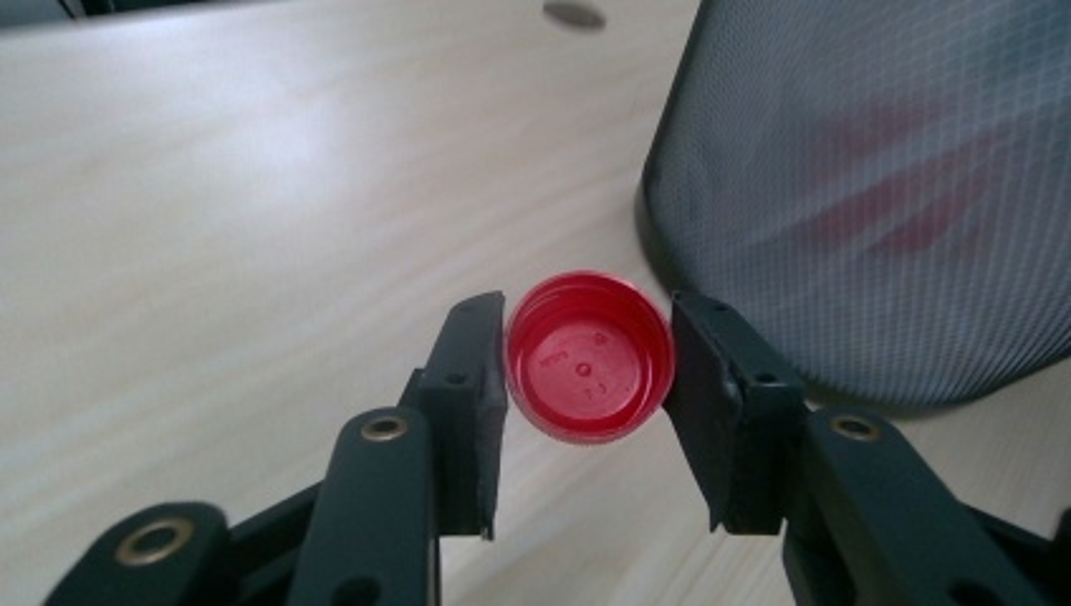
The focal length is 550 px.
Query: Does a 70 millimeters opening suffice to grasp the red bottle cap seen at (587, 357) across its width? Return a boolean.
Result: True
